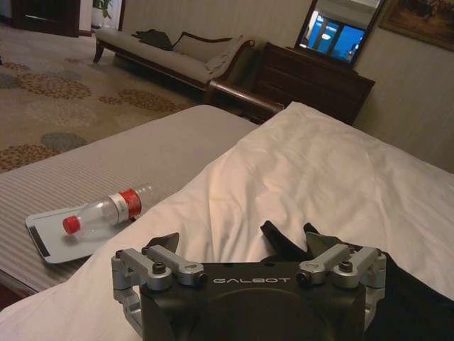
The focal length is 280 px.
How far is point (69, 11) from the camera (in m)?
3.638
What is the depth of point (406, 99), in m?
2.929
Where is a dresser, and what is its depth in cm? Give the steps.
Pixel: (291, 74)
Edge pixels: (260, 65), (363, 104)
Size in the image = sqrt((363 - 260)**2 + (104 - 65)**2) = 110 px
Actual size ~ 107.2 cm
Distance from the camera = focal length * actual size / size in the image = 280 * 107.2 / 110 = 272.9 cm
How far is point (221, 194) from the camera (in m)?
0.532
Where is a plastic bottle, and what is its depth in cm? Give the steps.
Pixel: (104, 213)
Edge pixels: (66, 232), (155, 194)
Size in the image = sqrt((155 - 66)**2 + (232 - 194)**2) = 97 px
Actual size ~ 19.8 cm
Distance from the camera = focal length * actual size / size in the image = 280 * 19.8 / 97 = 57.2 cm
